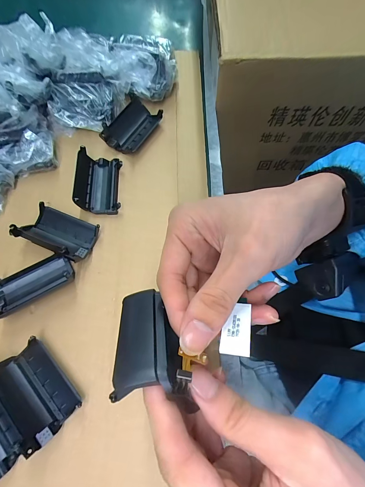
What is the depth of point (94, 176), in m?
0.270
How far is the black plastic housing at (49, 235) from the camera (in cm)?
25.5
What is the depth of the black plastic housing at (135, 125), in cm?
31.1
